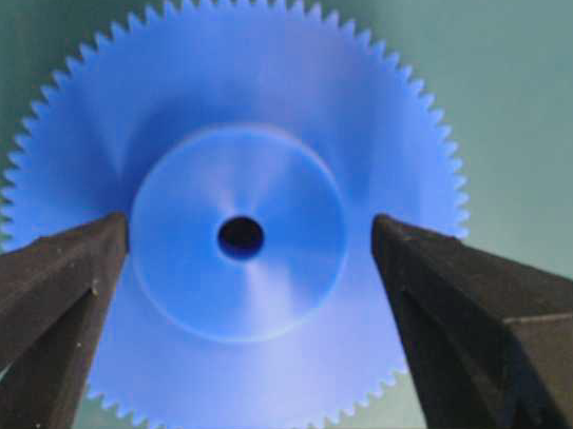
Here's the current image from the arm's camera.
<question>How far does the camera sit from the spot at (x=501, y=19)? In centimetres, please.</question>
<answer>19.9 centimetres</answer>
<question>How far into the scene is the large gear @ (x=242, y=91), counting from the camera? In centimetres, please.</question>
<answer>17.4 centimetres</answer>
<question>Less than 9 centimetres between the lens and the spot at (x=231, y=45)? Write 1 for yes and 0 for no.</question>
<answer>0</answer>
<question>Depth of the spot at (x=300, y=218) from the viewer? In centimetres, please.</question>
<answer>17.2 centimetres</answer>
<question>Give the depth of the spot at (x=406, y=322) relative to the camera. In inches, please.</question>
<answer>5.7 inches</answer>
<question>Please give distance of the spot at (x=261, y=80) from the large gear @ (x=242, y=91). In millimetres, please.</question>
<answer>6 millimetres</answer>
